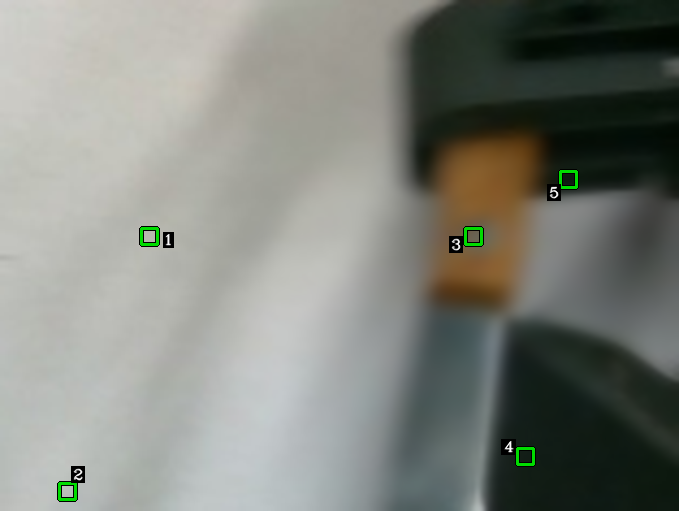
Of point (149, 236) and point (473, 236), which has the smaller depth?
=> Point (473, 236)
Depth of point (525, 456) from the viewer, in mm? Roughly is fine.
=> 97 millimeters
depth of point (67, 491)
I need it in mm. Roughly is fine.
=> 179 millimeters
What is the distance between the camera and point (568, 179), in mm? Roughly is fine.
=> 172 millimeters
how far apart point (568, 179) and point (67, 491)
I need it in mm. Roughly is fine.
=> 110 millimeters
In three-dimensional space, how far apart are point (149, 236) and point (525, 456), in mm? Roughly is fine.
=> 123 millimeters
